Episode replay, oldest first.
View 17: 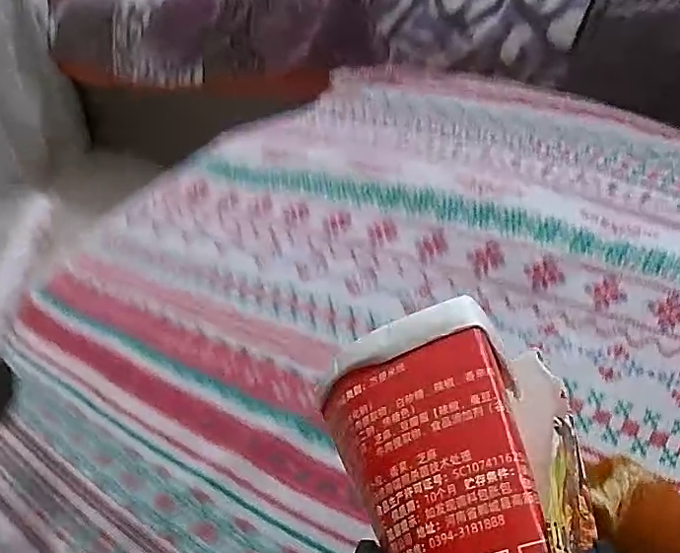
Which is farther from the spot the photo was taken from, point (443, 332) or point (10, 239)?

Point (10, 239).

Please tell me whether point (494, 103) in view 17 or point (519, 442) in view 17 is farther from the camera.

Point (494, 103) in view 17.

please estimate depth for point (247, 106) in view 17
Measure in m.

0.758 m.

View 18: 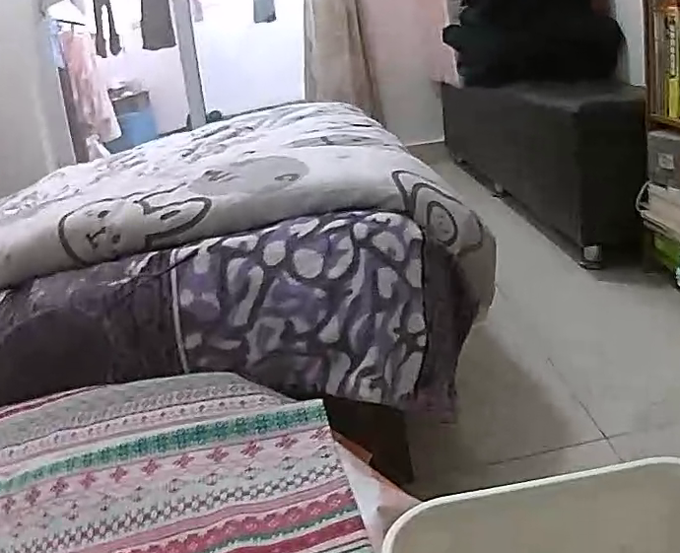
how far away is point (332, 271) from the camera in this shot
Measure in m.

0.636 m.

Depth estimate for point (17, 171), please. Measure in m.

2.605 m.

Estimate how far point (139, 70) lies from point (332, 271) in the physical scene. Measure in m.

2.458 m.

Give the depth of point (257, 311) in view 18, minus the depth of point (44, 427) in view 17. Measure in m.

0.382 m.

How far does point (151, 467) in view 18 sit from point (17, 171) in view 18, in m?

2.667 m.

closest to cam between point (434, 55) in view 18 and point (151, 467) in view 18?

Point (151, 467) in view 18.

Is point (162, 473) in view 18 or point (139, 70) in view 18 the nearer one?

Point (162, 473) in view 18.

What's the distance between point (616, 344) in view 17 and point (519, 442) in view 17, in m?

0.143 m.

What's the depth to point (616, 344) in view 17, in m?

0.220 m.

